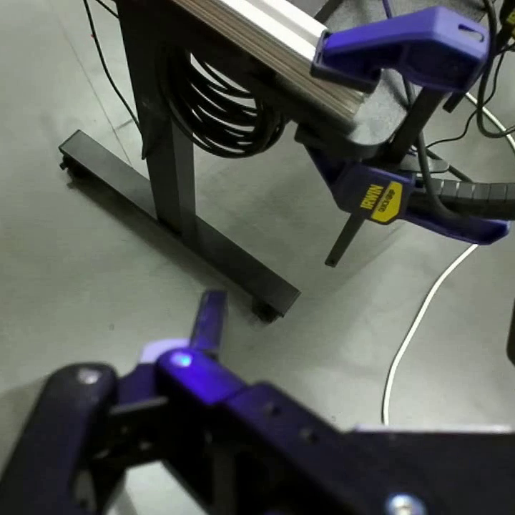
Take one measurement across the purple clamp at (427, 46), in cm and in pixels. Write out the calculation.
Real span: about 7.3 cm
Opposite edges: (339, 31), (488, 57)
Span in pixels = sqrt((488 - 339)^2 + (57 - 31)^2) = 151 px
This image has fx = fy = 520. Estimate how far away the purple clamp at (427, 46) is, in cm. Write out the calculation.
Distance from the camera = focal length * real span / span in pixels = 520 * 7.3 / 151 = 25.1 cm
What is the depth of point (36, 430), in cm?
9.2
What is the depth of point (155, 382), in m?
0.112
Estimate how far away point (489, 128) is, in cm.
134.9
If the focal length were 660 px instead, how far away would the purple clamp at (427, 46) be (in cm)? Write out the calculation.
Distance from the camera = focal length * real span / span in pixels = 660 * 7.3 / 151 = 31.9 cm
